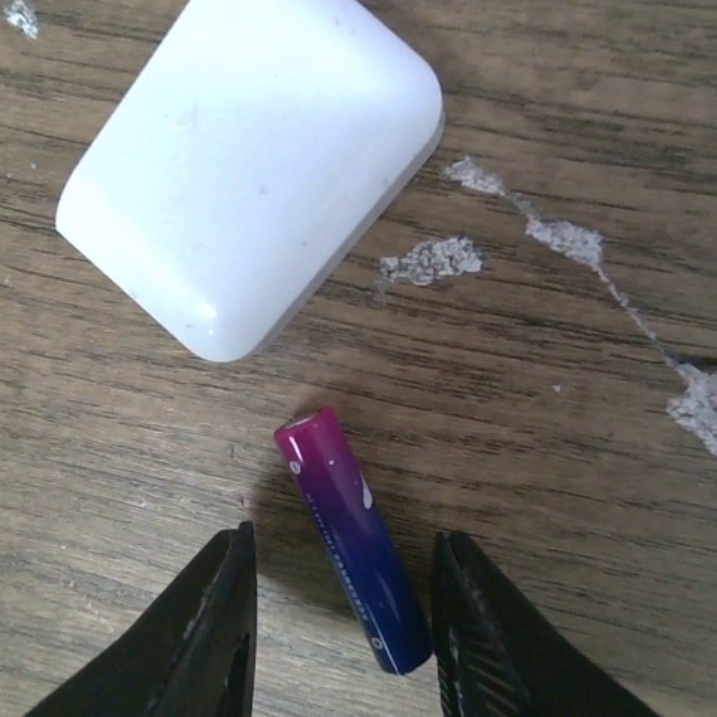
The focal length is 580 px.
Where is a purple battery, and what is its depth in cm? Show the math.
Location: (312, 444)
Edges: (301, 419), (416, 669)
Apparent size = sqrt((416 - 301)^2 + (669 - 419)^2) = 275 px
Real size: about 4.4 cm
Depth = focal length * real size / apparent size = 580 * 4.4 / 275 = 9.3 cm
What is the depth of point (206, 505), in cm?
10.2
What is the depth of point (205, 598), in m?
0.07
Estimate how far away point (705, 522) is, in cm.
8.9
